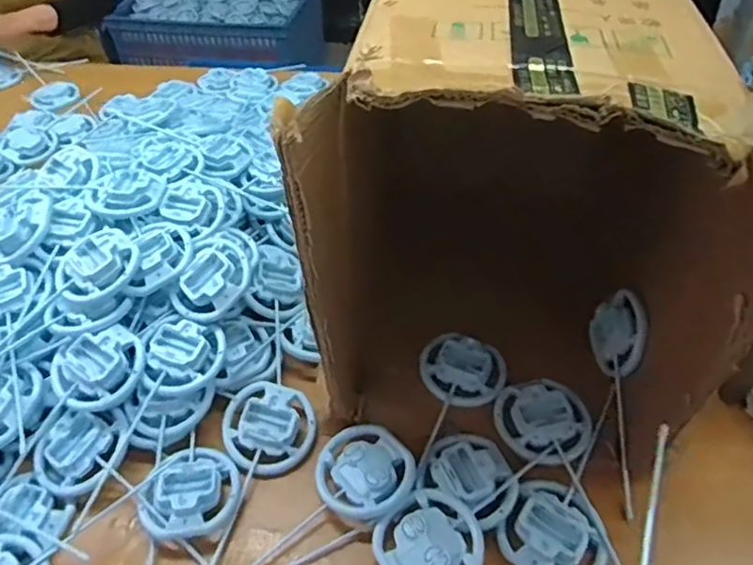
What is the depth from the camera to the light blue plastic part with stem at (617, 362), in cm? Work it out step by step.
Edges: (640, 299), (624, 513)
Actual size across the line of sight ~ 23.5 cm
Size in the image = sqrt((640 - 624)**2 + (513 - 299)**2) = 215 px
Focal length ~ 620 px
Distance from the camera = focal length * actual size / size in the image = 620 * 23.5 / 215 = 67.8 cm
